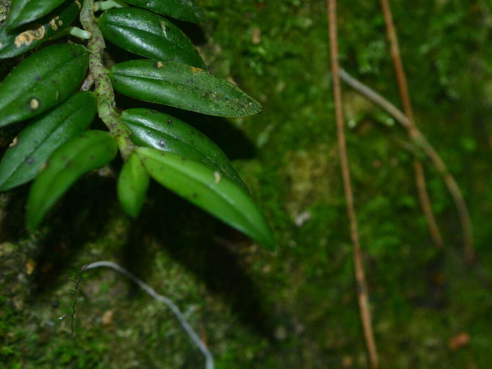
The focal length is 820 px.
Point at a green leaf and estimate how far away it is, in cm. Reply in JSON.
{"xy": [181, 87], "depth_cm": 11.6}
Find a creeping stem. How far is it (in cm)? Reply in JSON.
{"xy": [97, 36], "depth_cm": 11.9}
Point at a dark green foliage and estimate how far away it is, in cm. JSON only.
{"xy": [133, 79], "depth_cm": 11.5}
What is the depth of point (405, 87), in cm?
16.0
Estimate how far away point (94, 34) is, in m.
0.12
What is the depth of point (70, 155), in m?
0.11
